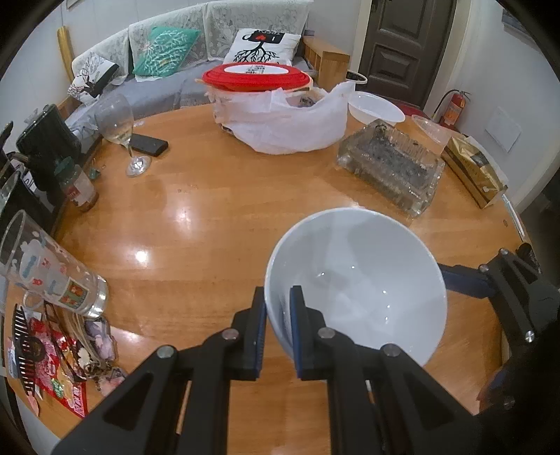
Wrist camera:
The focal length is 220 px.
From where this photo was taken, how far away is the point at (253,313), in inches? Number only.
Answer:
3.8
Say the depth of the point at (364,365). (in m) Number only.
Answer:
0.065
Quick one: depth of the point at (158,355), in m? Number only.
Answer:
0.062
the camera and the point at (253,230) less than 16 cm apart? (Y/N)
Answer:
N
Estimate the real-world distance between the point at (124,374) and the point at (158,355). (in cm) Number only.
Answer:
17.5
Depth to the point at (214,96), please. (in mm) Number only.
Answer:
262
